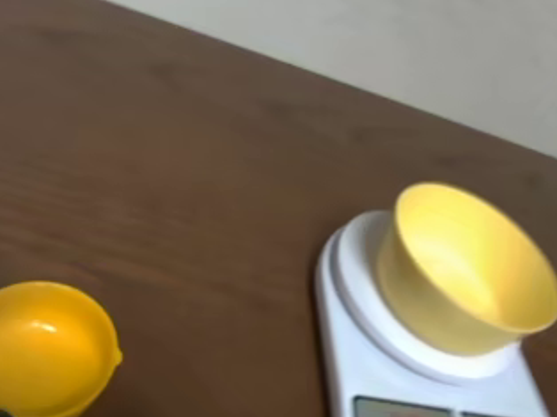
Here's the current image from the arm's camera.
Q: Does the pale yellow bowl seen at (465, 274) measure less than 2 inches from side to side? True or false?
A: False
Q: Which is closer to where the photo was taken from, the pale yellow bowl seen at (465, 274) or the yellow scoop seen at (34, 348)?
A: It looks like the yellow scoop is nearer.
